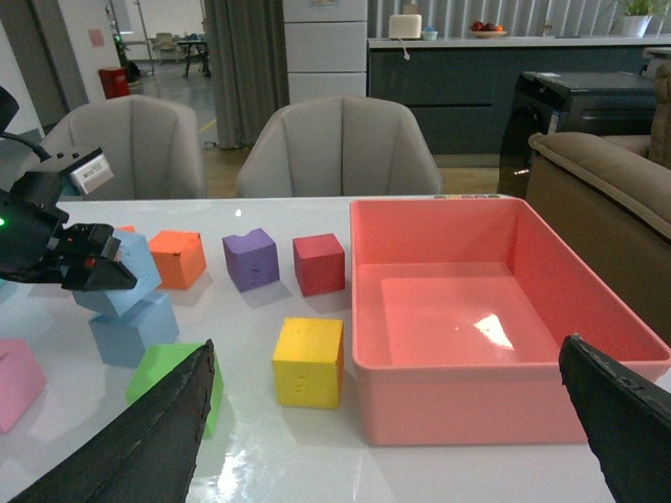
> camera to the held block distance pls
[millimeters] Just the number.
420
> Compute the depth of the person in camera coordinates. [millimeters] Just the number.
Not found
